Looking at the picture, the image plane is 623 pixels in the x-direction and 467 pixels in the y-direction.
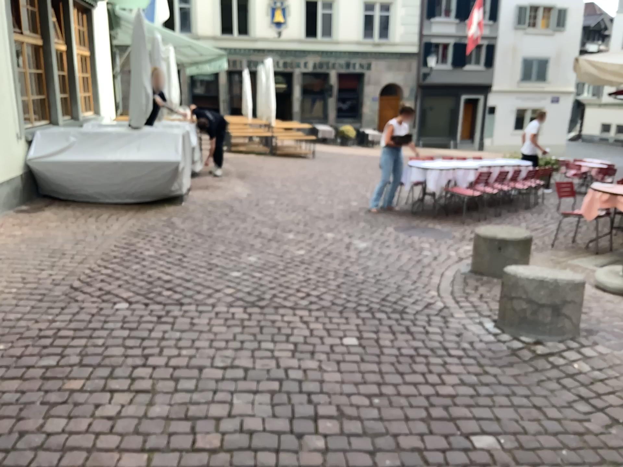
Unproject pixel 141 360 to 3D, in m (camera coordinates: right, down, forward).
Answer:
(-0.88, 0.67, 2.77)

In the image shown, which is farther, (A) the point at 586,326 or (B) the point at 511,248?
(B) the point at 511,248

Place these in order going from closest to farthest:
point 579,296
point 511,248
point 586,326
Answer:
point 579,296 < point 586,326 < point 511,248

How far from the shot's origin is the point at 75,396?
241 centimetres

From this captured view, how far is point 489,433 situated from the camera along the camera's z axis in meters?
2.28

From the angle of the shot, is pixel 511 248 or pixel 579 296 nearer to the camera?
pixel 579 296

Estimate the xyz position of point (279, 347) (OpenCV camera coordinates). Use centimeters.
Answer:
(-15, 66, 302)

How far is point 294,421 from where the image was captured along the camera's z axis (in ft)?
7.58

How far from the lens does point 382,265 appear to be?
4.90 meters

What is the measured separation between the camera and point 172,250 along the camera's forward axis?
4.87 metres

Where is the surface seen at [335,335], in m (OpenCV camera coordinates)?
(0.18, 0.63, 3.25)

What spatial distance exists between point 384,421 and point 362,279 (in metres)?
2.13

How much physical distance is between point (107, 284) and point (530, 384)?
9.56 ft

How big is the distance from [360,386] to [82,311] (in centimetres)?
188

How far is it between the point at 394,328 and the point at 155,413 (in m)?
1.68

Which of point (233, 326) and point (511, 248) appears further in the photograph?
point (511, 248)

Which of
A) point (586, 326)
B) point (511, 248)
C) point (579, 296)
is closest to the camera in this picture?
point (579, 296)

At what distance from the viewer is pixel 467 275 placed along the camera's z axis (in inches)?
189

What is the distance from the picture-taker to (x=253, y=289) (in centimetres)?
398

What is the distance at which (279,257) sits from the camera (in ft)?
15.9

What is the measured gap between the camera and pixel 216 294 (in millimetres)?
3820

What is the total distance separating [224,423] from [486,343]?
1770mm

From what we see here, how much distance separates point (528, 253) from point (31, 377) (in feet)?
13.2
